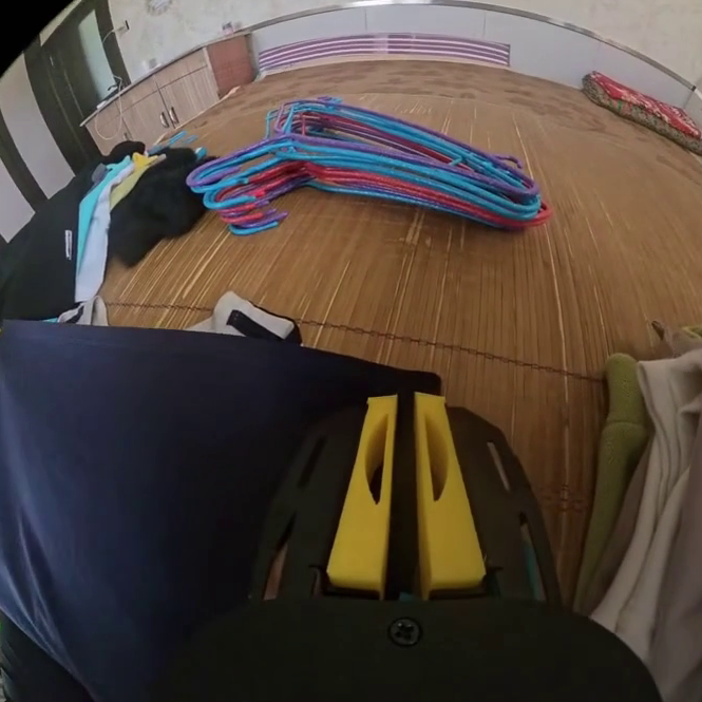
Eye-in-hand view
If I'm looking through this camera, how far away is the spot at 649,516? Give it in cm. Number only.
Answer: 11.8
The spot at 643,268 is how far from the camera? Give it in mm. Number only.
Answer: 339
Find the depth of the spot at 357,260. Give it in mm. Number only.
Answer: 399
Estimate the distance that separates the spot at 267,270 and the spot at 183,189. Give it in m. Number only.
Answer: 0.292
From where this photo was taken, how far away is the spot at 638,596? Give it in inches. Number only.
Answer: 3.4
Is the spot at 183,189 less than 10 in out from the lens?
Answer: nope
